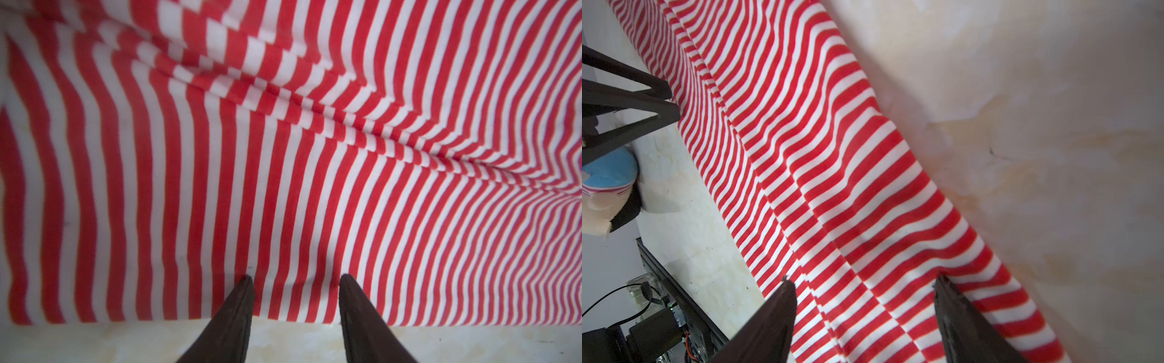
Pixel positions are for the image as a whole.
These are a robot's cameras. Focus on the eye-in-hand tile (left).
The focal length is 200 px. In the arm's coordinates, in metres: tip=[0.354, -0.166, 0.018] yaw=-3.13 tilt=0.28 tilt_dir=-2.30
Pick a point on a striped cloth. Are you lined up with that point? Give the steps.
Striped cloth: at (283, 157)
Spot straight below the gripper: (291, 287)
Error right in the image: about -0.003 m
Error up in the image: about 0.059 m
Image right, in the arm's axes = (cos(yaw), sin(yaw)) = (cos(-3.13), sin(-3.13)) = (-1.000, -0.012)
Image up, in the arm's axes = (-sin(yaw), cos(yaw)) = (0.012, -1.000)
Move = error right * image right + error up * image up = -0.003 * (-1.000, -0.012) + 0.059 * (0.012, -1.000) = (0.004, -0.059) m
Target = tip + move = (0.354, -0.166) + (0.004, -0.059) = (0.358, -0.225) m
Length of the move = sqrt(0.004^2 + (-0.059)^2) = 0.059 m
Lined up (within 0.02 m)? 0.059 >= 0.02, so no
